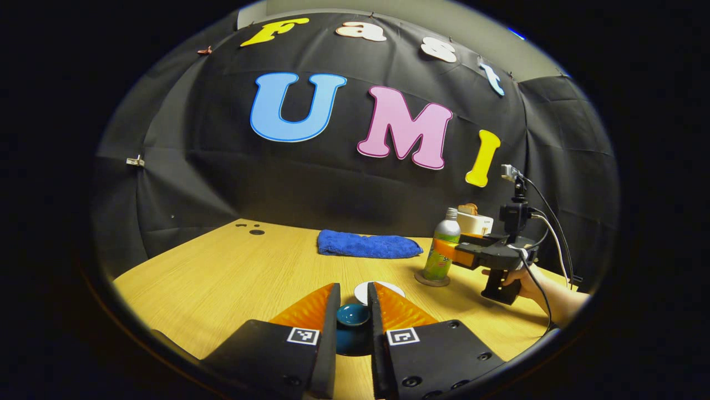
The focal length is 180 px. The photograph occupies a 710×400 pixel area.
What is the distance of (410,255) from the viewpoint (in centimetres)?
51.7

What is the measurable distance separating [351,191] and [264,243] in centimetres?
35.2

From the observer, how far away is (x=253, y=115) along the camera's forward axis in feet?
1.524

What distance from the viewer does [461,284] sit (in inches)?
13.36

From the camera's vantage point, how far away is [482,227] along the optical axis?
1.824 feet

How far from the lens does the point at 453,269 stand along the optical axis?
0.432 meters

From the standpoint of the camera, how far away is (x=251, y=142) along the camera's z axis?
1.657 feet

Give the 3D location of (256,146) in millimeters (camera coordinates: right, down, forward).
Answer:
(-333, -231, 516)

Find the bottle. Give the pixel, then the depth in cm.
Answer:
(437, 268), 35.7 cm

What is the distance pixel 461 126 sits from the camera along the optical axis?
1.988ft

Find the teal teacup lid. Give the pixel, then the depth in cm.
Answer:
(353,315), 10.0 cm

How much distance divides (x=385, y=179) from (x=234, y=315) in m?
0.616

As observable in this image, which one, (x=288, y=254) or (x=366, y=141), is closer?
(x=288, y=254)

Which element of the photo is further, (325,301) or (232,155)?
(232,155)

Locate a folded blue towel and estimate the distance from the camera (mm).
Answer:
(369,246), 519 mm

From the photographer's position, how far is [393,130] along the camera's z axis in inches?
22.51

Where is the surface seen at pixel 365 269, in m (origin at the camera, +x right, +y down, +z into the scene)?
(0.031, 0.180, 0.413)

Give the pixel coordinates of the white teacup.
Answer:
(361,293)

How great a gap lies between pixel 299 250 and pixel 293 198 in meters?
0.227

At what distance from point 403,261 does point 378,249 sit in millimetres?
87

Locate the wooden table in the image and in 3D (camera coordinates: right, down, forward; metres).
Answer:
[222,272], at (-0.262, 0.152, 0.259)

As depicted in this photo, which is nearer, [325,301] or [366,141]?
[325,301]
